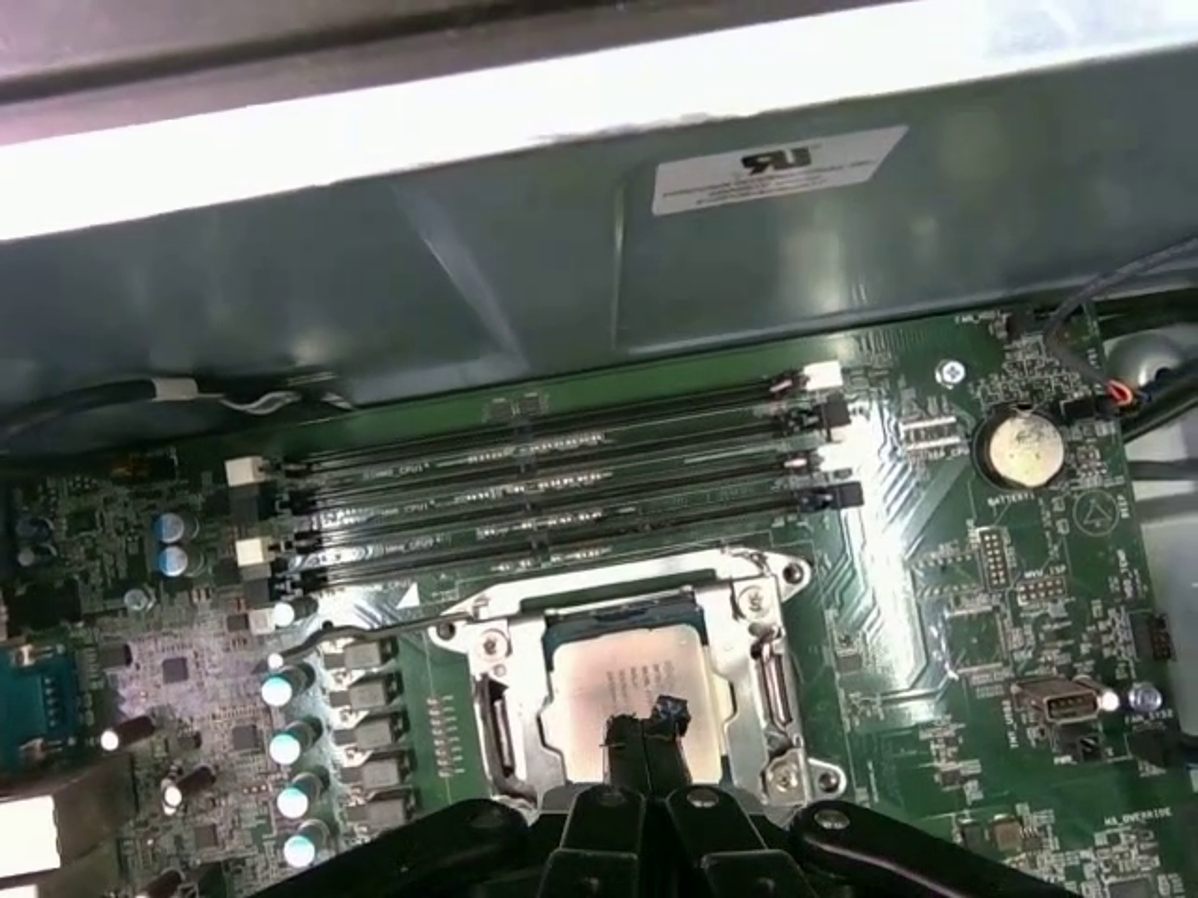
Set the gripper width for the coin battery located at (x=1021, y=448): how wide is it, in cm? Approximately 2.4 centimetres.
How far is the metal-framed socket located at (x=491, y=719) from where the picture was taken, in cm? Its depth is about 19.6 centimetres.
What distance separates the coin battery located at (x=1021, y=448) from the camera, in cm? 19.8 centimetres.
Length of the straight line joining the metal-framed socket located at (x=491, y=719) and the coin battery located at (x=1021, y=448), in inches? I get 6.3 inches.
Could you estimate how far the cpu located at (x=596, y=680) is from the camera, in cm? The cpu located at (x=596, y=680) sits about 19.3 centimetres away.
